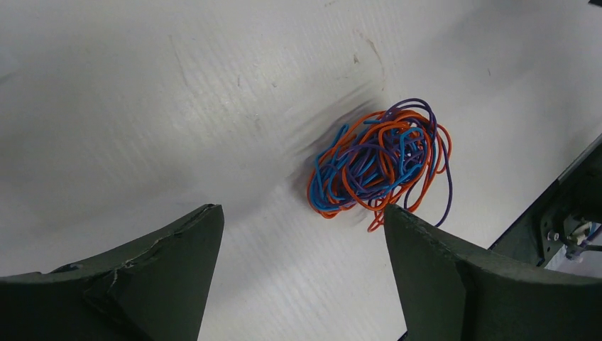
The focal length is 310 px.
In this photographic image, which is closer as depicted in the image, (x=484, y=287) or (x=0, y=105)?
(x=484, y=287)

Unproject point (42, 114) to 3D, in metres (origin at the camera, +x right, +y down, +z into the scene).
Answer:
(-0.110, -0.025, 0.127)

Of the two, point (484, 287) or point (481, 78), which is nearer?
point (484, 287)

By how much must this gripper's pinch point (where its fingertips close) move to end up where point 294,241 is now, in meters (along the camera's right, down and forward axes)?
(-0.005, 0.025, 0.049)

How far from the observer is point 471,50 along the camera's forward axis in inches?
9.57

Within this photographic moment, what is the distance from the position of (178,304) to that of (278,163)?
0.325 feet

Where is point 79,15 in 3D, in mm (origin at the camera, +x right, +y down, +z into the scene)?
(-94, -66, 126)

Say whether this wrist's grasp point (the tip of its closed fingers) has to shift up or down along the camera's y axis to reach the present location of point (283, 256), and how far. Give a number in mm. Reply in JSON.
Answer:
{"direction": "down", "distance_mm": 34}

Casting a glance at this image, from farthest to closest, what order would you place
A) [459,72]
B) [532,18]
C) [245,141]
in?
[532,18] → [459,72] → [245,141]

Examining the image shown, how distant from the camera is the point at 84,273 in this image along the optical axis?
0.215ft

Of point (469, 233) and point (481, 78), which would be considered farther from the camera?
point (469, 233)

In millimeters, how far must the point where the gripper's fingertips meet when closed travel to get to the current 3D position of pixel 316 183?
39

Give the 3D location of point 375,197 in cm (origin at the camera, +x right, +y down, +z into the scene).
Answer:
(4.2, 1.4, 18.5)

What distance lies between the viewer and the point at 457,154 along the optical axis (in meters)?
0.260

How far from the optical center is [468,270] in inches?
2.90

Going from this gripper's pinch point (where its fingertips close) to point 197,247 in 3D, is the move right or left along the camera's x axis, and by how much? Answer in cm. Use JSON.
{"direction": "left", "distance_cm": 3.9}

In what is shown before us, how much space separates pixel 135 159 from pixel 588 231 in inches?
19.57

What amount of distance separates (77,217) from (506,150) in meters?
0.339

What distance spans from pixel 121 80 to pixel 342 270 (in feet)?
0.586

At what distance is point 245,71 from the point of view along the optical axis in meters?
0.163

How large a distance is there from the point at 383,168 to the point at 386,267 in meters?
0.104

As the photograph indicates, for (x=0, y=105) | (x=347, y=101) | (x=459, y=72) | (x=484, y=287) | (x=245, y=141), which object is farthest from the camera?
(x=459, y=72)

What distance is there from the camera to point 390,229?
141 mm

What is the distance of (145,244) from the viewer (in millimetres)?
93

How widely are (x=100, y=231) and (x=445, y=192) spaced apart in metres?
0.247

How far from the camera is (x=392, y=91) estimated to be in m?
0.213

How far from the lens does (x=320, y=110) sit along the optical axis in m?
0.189
